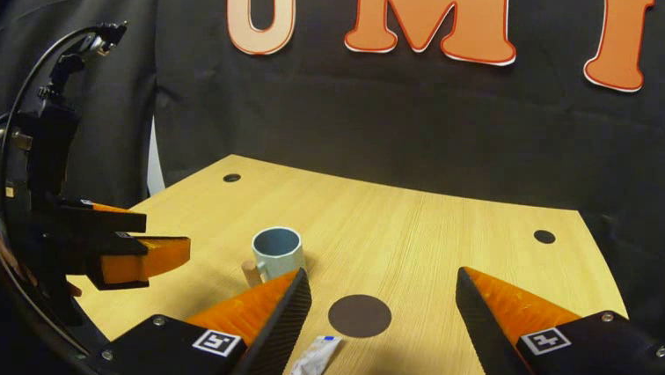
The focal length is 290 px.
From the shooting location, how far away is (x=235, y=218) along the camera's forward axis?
551mm

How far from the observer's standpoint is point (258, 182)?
67.7cm

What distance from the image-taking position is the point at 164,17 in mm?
605

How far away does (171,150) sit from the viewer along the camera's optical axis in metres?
0.889

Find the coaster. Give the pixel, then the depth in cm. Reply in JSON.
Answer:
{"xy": [360, 316], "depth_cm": 32.9}

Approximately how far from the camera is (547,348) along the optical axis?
54 mm

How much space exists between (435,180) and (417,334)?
37.3 centimetres

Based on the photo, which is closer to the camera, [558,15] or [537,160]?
[558,15]

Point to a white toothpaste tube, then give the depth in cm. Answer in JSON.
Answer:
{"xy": [307, 371], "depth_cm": 25.1}

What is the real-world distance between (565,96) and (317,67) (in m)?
0.467

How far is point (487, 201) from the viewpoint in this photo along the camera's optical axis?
55.0cm

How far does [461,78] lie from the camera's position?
1.378ft

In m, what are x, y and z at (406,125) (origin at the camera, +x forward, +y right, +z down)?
(0.523, 0.139, -0.134)

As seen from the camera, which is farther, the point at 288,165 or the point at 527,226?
the point at 288,165

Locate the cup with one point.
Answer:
(277, 252)

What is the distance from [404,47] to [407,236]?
375 millimetres

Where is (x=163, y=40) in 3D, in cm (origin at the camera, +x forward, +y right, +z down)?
(65.8, -53.7, -48.3)

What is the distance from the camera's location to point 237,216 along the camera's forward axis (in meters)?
0.560

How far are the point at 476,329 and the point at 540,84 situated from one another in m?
0.472

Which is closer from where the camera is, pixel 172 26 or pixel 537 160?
pixel 537 160
